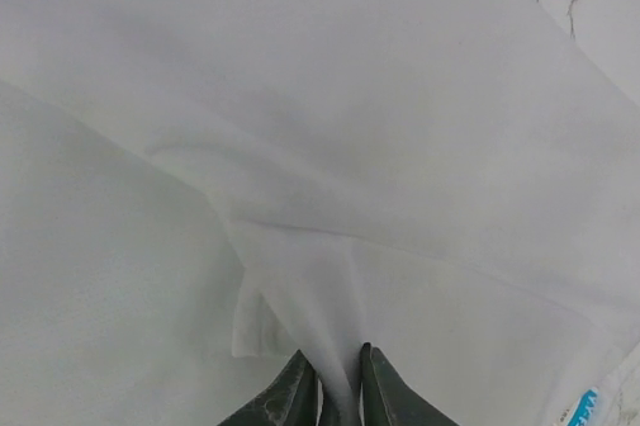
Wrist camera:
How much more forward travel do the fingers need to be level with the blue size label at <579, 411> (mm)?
22 mm.

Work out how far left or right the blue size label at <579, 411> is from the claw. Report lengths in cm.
Right 11.0 cm.

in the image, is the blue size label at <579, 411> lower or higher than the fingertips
Lower.

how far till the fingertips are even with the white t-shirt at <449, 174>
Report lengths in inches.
2.4 in.

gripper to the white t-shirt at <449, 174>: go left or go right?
Right.

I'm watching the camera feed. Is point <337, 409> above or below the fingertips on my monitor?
Below.

